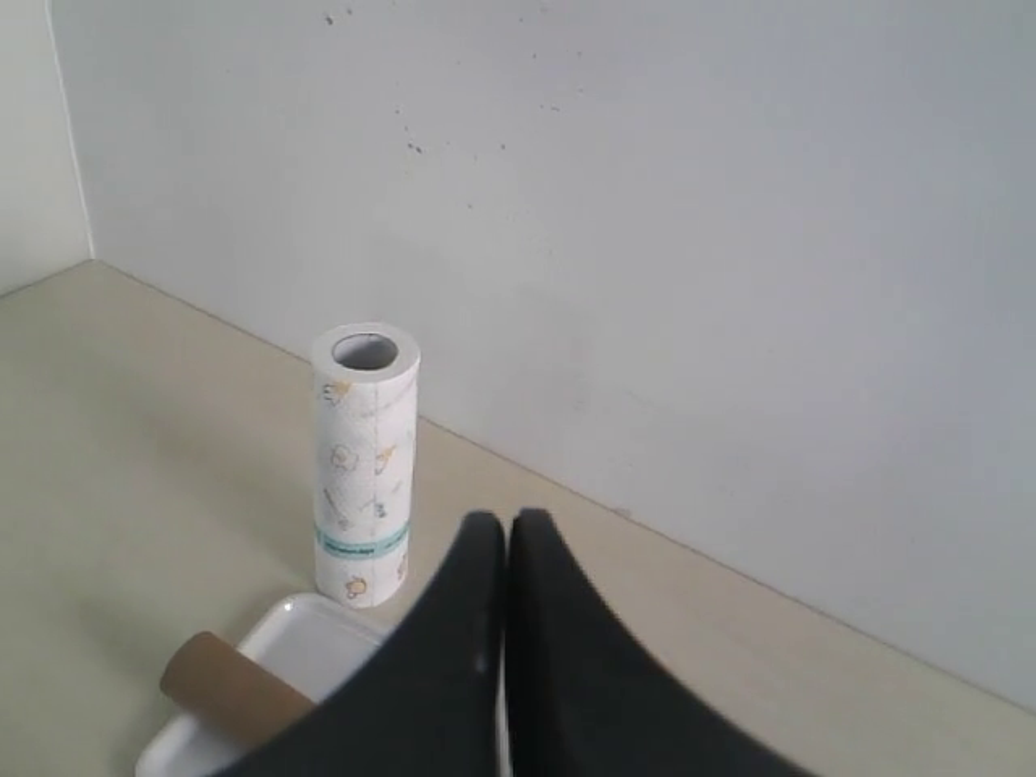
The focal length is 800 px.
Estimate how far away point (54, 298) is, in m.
1.04
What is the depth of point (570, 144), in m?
0.67
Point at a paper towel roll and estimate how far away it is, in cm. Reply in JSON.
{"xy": [365, 363], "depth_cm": 63.3}
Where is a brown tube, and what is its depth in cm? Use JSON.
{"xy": [220, 687], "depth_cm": 58.9}
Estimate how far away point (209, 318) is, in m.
1.04
